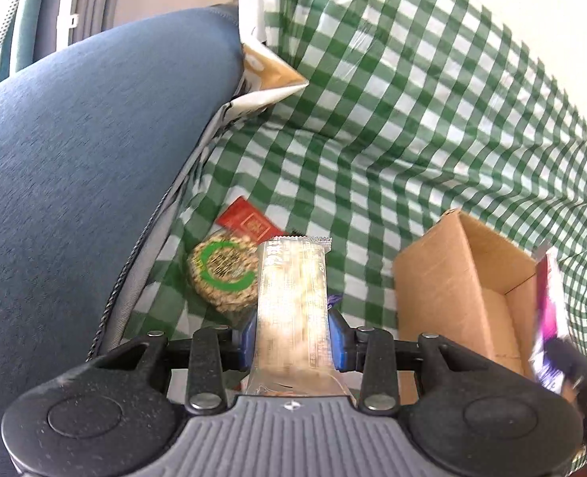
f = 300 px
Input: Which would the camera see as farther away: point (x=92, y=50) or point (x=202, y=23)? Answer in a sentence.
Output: That's point (x=202, y=23).
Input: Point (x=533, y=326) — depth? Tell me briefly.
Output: Roughly 38 cm.
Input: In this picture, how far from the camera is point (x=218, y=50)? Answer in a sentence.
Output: Its depth is about 32 cm.
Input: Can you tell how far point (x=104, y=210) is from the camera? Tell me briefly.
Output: Estimated at 16 cm.
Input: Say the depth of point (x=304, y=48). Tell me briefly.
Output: 40 cm, roughly.
